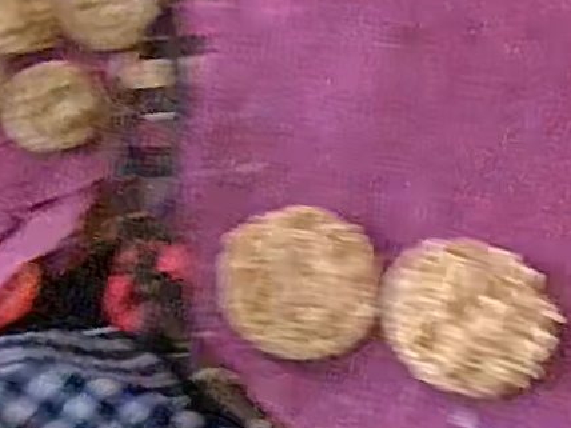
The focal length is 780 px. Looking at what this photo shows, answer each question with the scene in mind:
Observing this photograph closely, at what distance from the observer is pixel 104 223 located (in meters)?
0.634

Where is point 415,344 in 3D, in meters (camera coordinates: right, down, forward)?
(0.063, 0.064, 0.377)

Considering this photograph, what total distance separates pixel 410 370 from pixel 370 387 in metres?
0.021

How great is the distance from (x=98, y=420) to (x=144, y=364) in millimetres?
75

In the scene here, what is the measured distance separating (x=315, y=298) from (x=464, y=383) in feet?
0.268

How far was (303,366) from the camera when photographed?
0.376 meters

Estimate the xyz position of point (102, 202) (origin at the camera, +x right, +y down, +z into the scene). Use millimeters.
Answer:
(-153, -10, 645)

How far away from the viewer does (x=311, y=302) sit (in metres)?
0.384

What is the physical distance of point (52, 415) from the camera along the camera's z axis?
0.403 metres

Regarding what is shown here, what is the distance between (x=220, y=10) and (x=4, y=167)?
279mm

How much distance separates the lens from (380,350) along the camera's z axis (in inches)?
14.93

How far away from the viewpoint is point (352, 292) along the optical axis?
15.25 inches

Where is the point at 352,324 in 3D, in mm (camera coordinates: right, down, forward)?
(33, 55, 382)

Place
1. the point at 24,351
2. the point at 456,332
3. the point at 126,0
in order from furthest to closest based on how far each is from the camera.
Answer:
the point at 126,0
the point at 24,351
the point at 456,332

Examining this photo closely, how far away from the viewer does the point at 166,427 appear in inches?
16.88

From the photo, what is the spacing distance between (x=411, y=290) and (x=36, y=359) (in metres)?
0.213

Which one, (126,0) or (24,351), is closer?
(24,351)

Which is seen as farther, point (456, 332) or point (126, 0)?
point (126, 0)

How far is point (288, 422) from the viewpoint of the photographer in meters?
0.370

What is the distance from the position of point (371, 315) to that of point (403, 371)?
0.031 m

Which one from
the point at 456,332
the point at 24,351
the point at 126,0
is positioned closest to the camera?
the point at 456,332

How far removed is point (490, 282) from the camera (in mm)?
384
